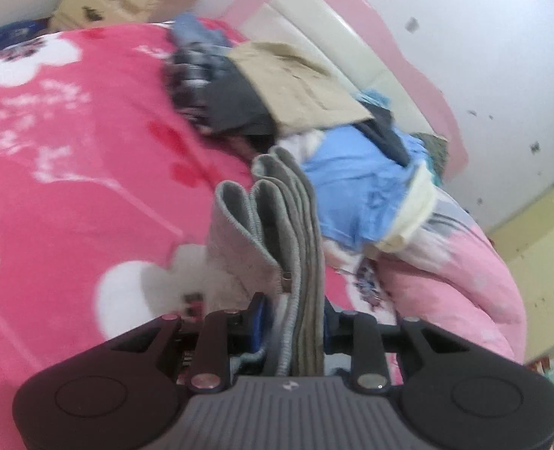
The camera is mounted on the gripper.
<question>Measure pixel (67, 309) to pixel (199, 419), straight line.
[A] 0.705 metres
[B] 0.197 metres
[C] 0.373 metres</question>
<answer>[B] 0.197 metres</answer>
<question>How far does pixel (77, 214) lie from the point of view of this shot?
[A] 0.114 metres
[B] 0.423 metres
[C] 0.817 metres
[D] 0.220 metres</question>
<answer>[D] 0.220 metres</answer>
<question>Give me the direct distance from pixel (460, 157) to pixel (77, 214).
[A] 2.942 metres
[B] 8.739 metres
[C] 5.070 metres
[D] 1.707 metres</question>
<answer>[D] 1.707 metres</answer>
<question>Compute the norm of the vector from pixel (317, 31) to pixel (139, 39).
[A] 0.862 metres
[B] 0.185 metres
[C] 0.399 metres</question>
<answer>[A] 0.862 metres</answer>
